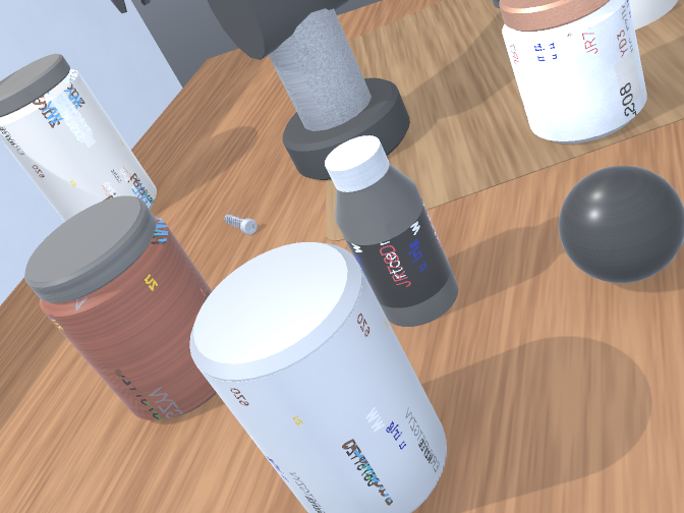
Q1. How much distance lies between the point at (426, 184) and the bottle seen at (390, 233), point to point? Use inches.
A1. 6.0 inches

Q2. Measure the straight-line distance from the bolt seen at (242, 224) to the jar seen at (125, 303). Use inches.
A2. 7.4 inches

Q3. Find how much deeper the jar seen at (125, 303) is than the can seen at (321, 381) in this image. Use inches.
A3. 4.4 inches

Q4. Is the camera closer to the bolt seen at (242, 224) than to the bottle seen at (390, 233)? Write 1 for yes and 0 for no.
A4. 0

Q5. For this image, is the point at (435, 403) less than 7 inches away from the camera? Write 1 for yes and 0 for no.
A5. 0

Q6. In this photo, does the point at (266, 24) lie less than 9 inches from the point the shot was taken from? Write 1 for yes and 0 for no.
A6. 0

